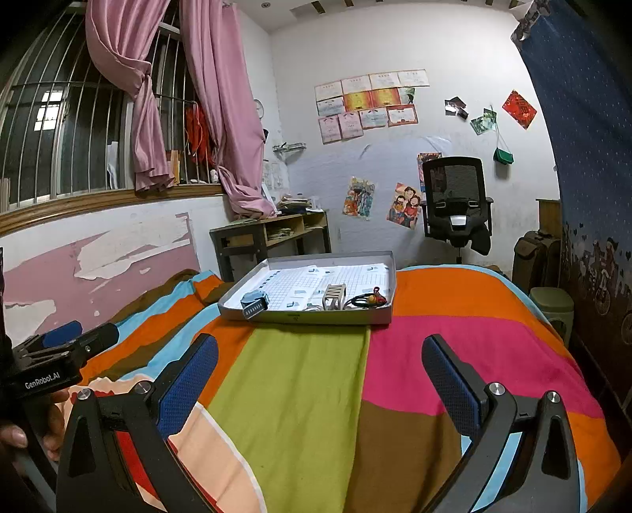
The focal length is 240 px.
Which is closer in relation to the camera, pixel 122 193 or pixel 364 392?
pixel 364 392

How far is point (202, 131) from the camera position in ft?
4.248

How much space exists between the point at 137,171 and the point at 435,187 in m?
1.781

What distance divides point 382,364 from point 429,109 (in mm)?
2301

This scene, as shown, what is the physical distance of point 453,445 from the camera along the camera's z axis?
0.190m

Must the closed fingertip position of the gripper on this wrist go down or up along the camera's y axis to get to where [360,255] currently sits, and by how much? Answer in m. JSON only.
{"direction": "up", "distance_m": 0.063}

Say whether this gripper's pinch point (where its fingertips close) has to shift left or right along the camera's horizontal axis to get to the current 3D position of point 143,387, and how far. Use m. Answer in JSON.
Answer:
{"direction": "left", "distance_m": 0.064}

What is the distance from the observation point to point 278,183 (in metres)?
2.214

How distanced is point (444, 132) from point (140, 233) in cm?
238.7

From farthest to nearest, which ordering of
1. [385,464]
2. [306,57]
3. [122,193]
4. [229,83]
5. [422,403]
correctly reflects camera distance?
[306,57] → [229,83] → [122,193] → [422,403] → [385,464]

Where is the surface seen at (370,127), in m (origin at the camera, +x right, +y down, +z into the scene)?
(0.486, -1.299, 1.968)

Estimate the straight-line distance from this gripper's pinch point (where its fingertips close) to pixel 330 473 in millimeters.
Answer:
206

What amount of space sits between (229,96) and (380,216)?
65.15 inches

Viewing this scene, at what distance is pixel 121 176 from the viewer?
0.829 metres

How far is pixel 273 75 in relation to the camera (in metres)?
2.106

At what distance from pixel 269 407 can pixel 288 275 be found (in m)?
0.349

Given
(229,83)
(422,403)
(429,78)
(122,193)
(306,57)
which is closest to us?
(422,403)

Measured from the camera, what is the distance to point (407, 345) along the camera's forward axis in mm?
339

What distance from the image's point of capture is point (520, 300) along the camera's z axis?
1.250 ft

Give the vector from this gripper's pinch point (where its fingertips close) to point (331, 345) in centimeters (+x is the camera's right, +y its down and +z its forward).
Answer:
(2.0, 9.1, 24.7)

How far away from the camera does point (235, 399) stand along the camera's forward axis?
0.972 feet

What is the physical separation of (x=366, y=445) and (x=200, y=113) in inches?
70.70

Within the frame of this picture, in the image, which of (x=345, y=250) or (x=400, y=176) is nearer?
(x=400, y=176)

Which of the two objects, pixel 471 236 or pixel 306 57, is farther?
pixel 306 57

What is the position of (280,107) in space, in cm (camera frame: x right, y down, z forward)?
(-40.6, -171.7, 219.3)

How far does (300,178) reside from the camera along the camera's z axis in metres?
2.346

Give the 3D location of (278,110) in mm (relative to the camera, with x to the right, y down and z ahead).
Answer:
(-428, -1687, 2212)
